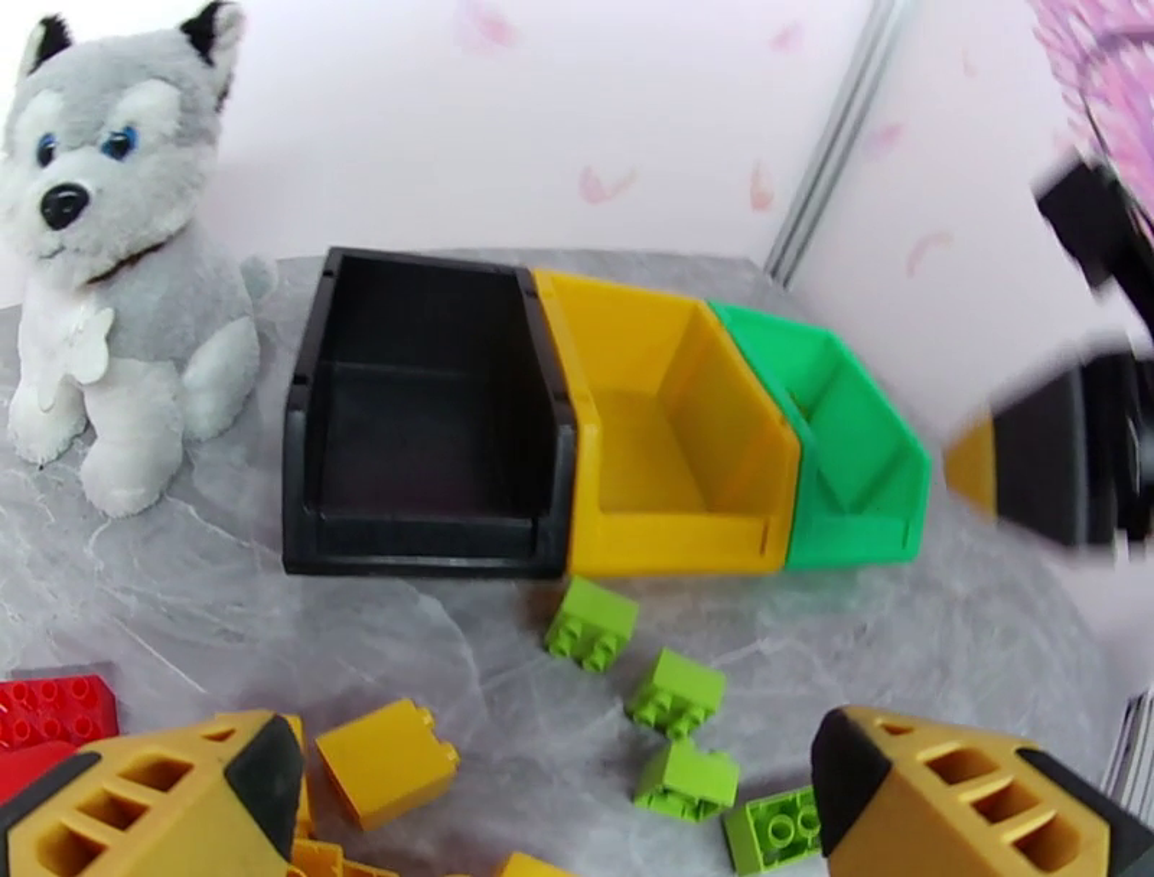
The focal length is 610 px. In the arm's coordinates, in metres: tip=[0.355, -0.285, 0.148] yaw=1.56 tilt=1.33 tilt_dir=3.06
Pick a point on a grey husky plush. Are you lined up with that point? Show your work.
Grey husky plush: pixel (116, 274)
Where the gripper would land if lowered straight down: (457, 860)
Gap right in the image ≈ -0.185 m
Gap up in the image ≈ 0.156 m
Image right, in the arm's axes = (cos(yaw), sin(yaw)) = (cos(1.56), sin(1.56)) = (0.011, 1.000)
Image up, in the arm's axes = (-sin(yaw), cos(yaw)) = (-1.000, 0.011)
Move = gap right × image right + gap up × image up = -0.185 × (0.011, 1.000) + 0.156 × (-1.000, 0.011) = (-0.158, -0.183) m
Goal = tip + move = (0.355, -0.285) + (-0.158, -0.183) = (0.197, -0.468) m
Distance to move = √((-0.158)² + (-0.183)²) = 0.242 m
Lined up (within 0.02 m)? 0.242 ≥ 0.02, so no
